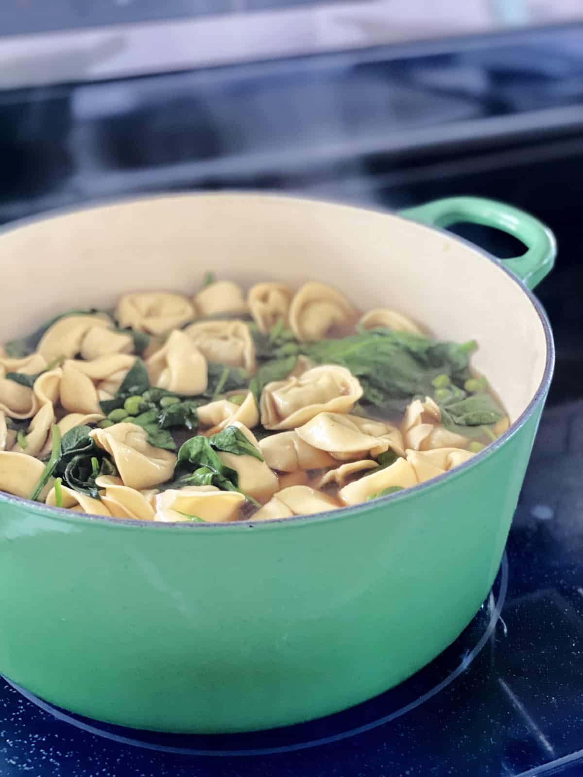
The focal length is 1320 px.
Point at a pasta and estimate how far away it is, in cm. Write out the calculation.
Location: (309, 396)
Endpoints: (261, 411), (357, 380)
Size in the image = sqrt((357 - 261)^2 + (411 - 380)^2) = 101 px
Real size ≈ 4.2 cm
Depth = focal length * real size / size in the image = 1320 * 4.2 / 101 = 54.9 cm
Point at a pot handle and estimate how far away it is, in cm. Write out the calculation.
Location: (497, 220)
Endpoints: (400, 211), (554, 257)
Size in the image = sqrt((554 - 400)^2 + (257 - 211)^2) = 161 px
Real size ≈ 6.8 cm
Depth = focal length * real size / size in the image = 1320 * 6.8 / 161 = 55.8 cm
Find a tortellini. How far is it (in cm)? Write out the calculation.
Location: (403, 472)
Endpoints: (338, 496), (467, 450)
Size in the image = sqrt((467 - 338)^2 + (496 - 450)^2) = 137 px
Real size ≈ 5.0 cm
Depth = focal length * real size / size in the image = 1320 * 5.0 / 137 = 48.2 cm
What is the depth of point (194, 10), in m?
0.644
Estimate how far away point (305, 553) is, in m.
0.402
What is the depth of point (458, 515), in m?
0.421
